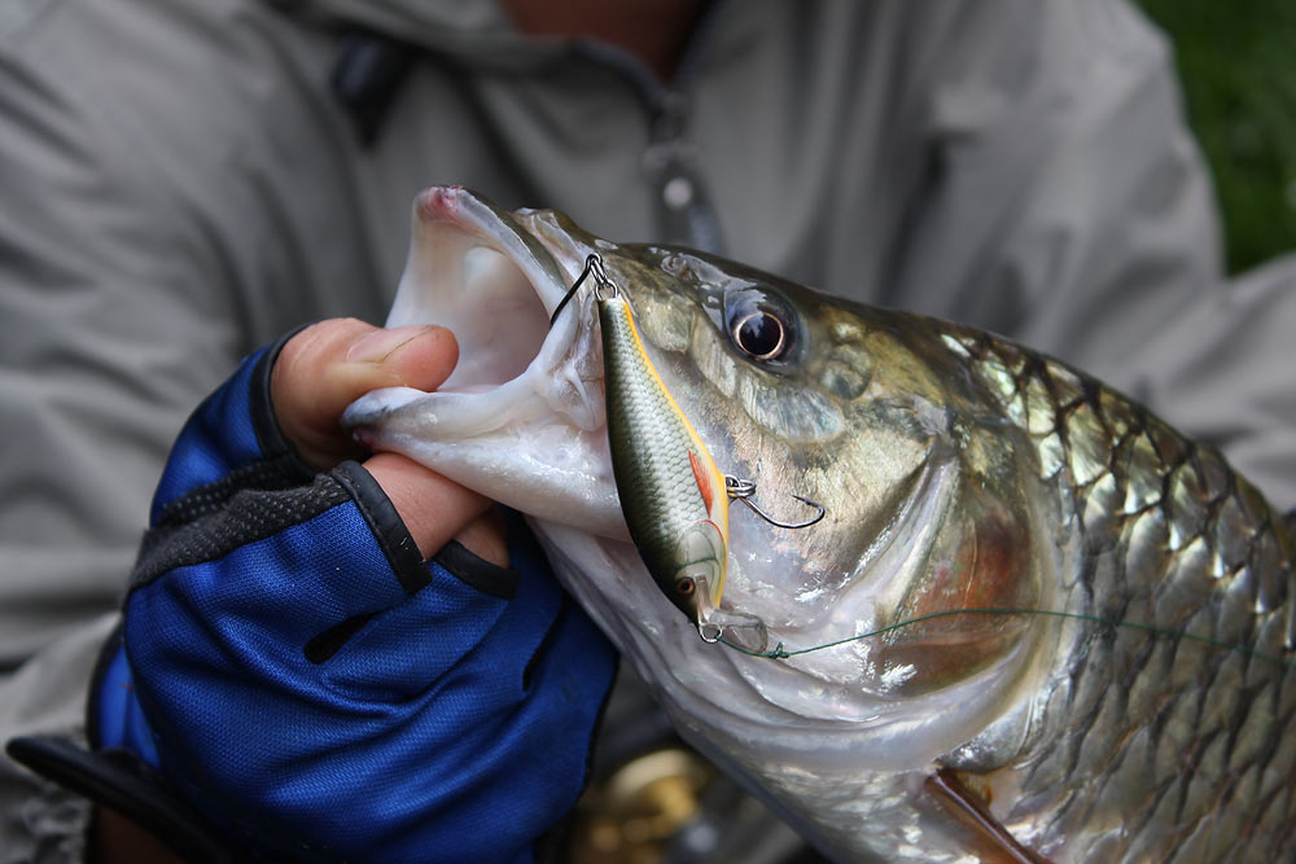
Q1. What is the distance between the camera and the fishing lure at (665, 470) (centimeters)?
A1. The camera is separated from the fishing lure at (665, 470) by 29.6cm.

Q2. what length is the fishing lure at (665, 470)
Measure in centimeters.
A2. Taking its longest dimension, the fishing lure at (665, 470) measures about 7.3cm.

